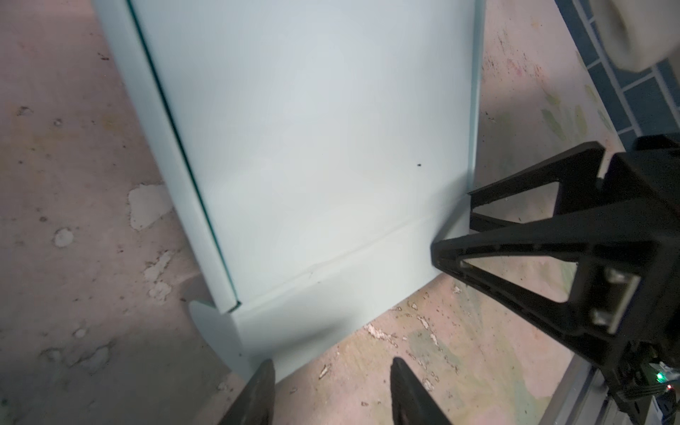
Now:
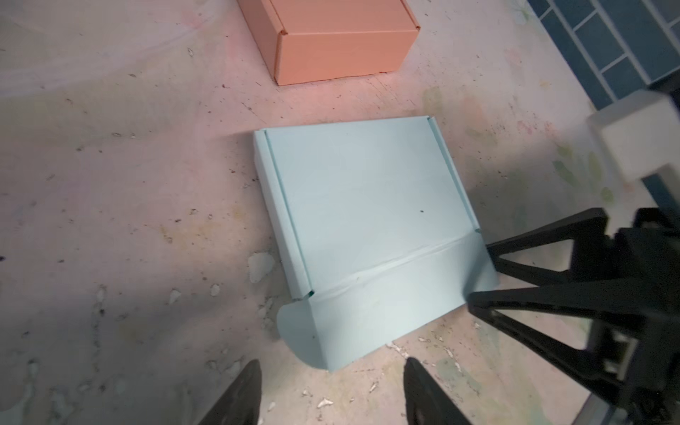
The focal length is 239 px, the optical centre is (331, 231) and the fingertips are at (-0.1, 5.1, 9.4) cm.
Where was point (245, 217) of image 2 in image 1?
[126, 129]
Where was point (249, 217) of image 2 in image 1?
[132, 130]
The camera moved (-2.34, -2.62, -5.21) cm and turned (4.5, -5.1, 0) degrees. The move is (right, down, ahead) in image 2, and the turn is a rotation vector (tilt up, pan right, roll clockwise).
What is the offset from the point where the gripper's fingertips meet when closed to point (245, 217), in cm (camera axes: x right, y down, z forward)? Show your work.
Same point in image 1: (126, 129)
Lens distortion: small
Without the rotation = (126, 129) rotated by (-4.5, 5.1, 0) degrees = (165, 156)
Shift in x = 165 - 245 = -80 px
Pixels from centre = 165 - 331 = -166 px
Depth = (focal length * move right - pixels from centre * move ahead) / shift = (239 * (-2.34) - (-166) * (-5.21)) / (-80) = (-559.26 - 864.86) / (-80) = -1424.12 / (-80) = 17.8 cm
Right of the camera = (x - centre x) * depth / focal length = (245 - 331) * 17.8 / 239 = -6.4 cm
Down from the camera = (y - centre y) * depth / focal length = (217 - 231) * 17.8 / 239 = -1.0 cm
Offset = (right, down, depth) - fingertips = (-6.4, -1.0, 17.8) - (-0.1, 5.1, 9.4) = (-6.3, -6.1, 8.4) cm
If I closed now, would that point be between the fingertips? no
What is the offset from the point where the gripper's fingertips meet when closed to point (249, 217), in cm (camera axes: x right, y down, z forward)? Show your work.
Same point in image 1: (132, 130)
Lens distortion: small
Without the rotation = (132, 130) rotated by (-4.5, 5.1, 0) degrees = (170, 157)
Shift in x = 170 - 249 = -79 px
Pixels from centre = 170 - 331 = -161 px
Depth = (focal length * move right - pixels from centre * move ahead) / shift = (239 * (-2.34) - (-161) * (-5.21)) / (-79) = (-559.26 - 838.81) / (-79) = -1398.07 / (-79) = 17.7 cm
Right of the camera = (x - centre x) * depth / focal length = (249 - 331) * 17.7 / 239 = -6.1 cm
Down from the camera = (y - centre y) * depth / focal length = (217 - 231) * 17.7 / 239 = -1.0 cm
Offset = (right, down, depth) - fingertips = (-6.1, -1.0, 17.7) - (-0.1, 5.1, 9.4) = (-6.0, -6.1, 8.3) cm
If I closed now, would that point be between the fingertips? no
